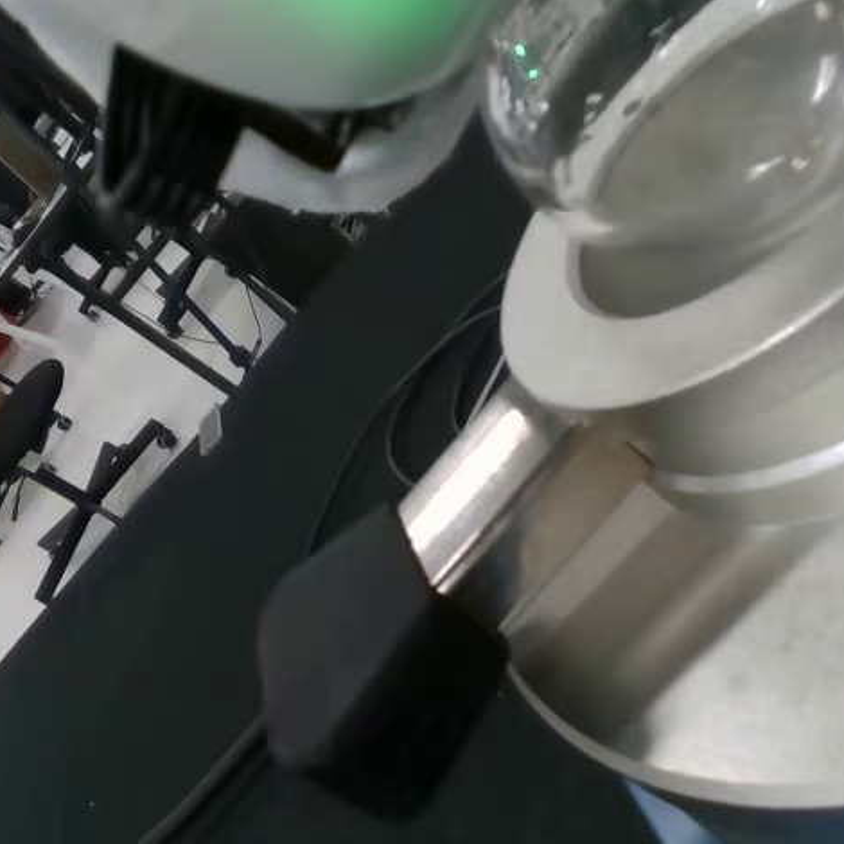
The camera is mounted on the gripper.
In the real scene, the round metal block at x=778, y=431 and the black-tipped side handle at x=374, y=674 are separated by 56 millimetres, point to point.
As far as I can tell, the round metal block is 119 millimetres from the camera.
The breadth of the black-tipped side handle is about 30 millimetres.
